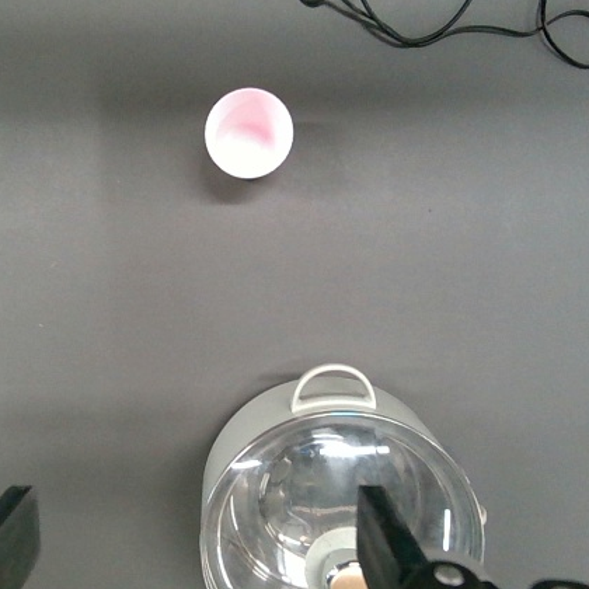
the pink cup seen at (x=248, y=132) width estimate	8 centimeters.
